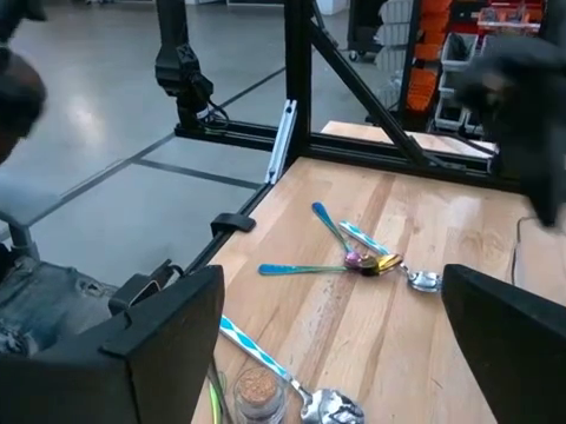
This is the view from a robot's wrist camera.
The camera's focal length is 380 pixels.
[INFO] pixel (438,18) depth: 86.3 inches
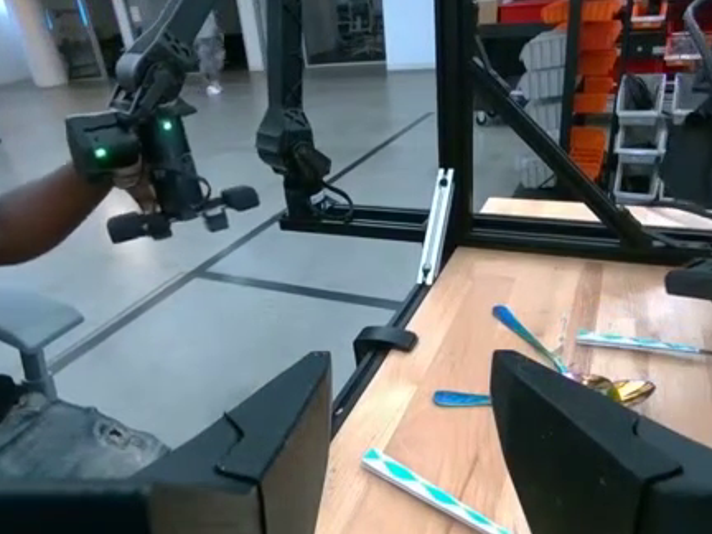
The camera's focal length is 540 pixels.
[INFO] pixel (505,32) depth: 119.8 inches
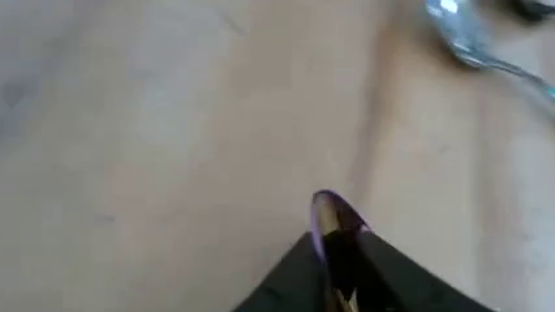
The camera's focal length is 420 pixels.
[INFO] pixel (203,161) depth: 4.2 inches
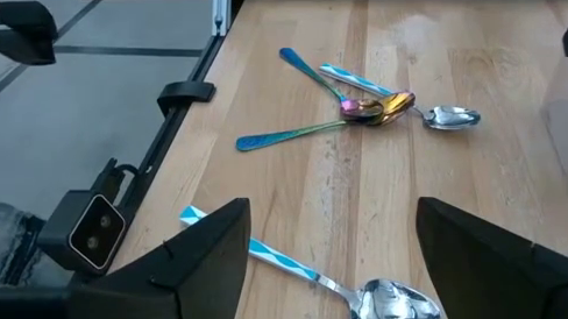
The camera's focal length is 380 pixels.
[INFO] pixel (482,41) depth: 17.0 inches
